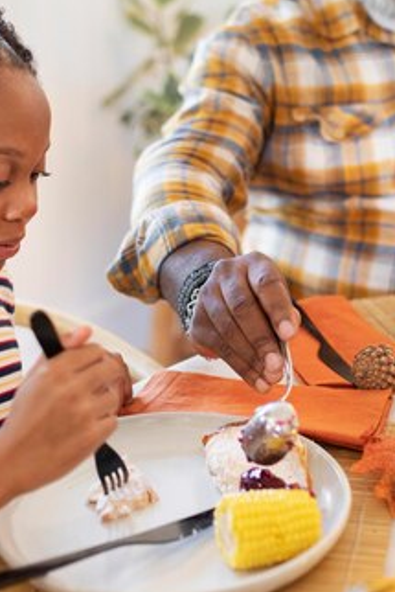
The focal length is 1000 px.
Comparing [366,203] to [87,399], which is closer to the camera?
[87,399]

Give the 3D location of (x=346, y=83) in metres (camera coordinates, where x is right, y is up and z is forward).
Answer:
(0.33, 0.47, 2.21)

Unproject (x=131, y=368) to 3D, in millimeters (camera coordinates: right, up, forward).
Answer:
(-113, -124, 1726)

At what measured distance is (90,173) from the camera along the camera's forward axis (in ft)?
11.9

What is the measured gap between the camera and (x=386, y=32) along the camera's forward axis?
2250 mm

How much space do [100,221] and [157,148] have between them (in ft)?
5.90

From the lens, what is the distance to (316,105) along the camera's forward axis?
86.8 inches

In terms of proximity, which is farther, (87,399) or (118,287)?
(118,287)

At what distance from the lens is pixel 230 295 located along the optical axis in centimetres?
130

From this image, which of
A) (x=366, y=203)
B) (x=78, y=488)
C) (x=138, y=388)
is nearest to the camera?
(x=78, y=488)

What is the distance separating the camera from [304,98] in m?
2.20

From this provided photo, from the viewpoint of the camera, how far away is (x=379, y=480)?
1.12m

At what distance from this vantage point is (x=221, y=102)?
2.08 m

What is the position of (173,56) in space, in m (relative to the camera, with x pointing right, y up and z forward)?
(-0.09, 0.91, 3.79)

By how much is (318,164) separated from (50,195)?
147cm

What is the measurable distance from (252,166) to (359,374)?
2.98ft

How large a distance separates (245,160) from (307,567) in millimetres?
1270

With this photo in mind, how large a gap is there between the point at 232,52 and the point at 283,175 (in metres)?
0.29

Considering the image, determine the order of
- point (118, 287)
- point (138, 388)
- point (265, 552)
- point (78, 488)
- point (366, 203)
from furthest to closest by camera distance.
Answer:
point (366, 203) → point (118, 287) → point (138, 388) → point (78, 488) → point (265, 552)

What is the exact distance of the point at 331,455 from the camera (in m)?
1.18

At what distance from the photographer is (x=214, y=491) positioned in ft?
3.57

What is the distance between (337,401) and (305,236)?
0.97m
